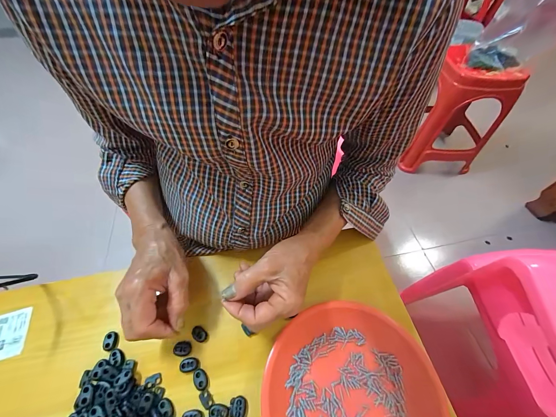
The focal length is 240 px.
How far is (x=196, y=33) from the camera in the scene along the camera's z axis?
16.4cm

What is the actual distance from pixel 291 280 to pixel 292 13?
0.758ft

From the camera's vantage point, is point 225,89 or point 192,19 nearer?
point 192,19

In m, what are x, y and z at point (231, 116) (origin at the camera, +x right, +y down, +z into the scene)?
(-0.038, -0.076, 0.194)

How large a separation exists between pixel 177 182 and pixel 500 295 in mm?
608

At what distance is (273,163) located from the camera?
0.802 feet

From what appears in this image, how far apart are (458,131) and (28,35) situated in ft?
4.742

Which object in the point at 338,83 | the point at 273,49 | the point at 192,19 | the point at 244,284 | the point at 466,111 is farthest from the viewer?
the point at 466,111

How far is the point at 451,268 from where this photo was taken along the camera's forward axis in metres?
0.586

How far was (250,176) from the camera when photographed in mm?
276

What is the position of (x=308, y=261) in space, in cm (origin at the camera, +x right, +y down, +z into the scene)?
(3.5, 6.1, 27.5)

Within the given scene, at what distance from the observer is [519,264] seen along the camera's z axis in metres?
0.372

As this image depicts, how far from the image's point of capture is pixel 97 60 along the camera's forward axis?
189mm

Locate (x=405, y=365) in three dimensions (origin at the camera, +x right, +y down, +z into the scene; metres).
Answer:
(0.152, 0.187, 0.282)

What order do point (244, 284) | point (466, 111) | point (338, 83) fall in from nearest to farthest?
point (338, 83) → point (244, 284) → point (466, 111)

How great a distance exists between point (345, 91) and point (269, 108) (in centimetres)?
6.8

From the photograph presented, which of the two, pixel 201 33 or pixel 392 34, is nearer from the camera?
pixel 201 33

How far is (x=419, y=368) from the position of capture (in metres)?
0.272

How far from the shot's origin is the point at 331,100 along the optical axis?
212mm

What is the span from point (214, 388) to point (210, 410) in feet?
0.067

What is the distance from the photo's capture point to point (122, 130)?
319 millimetres

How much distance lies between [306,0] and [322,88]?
2.38 inches
